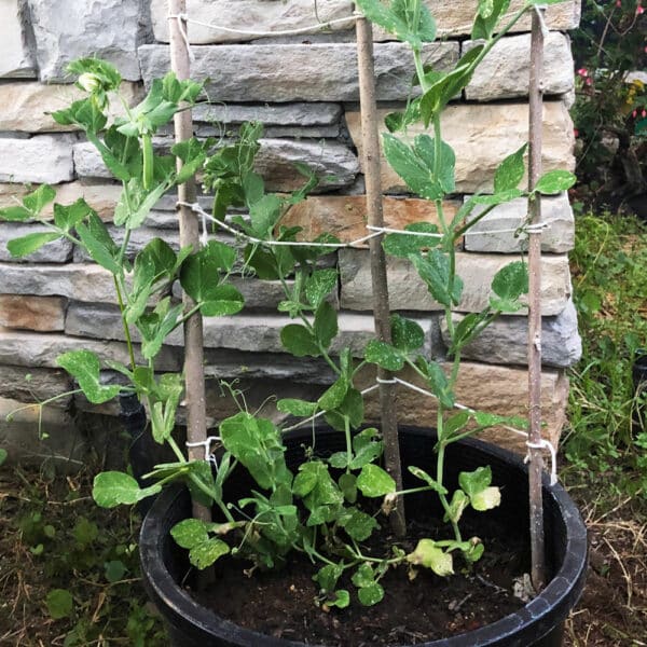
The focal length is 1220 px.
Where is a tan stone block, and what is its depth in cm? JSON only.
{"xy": [484, 140], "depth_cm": 128.2}
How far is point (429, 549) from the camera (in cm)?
121.0
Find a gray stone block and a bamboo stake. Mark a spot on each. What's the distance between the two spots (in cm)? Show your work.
Gray stone block: pixel (297, 70), depth ≈ 128.8 cm
Bamboo stake: pixel (537, 305), depth ≈ 116.0 cm
Offset in the image plane ≈ 34.1 cm
Depth offset = 128.8 − 116.0 = 12.8 cm
Straight-line distance = √(offset in the image plane² + depth offset²) = √(34.1² + 12.8²) = 36.4 cm
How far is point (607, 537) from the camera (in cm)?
150.7
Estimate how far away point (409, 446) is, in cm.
134.7
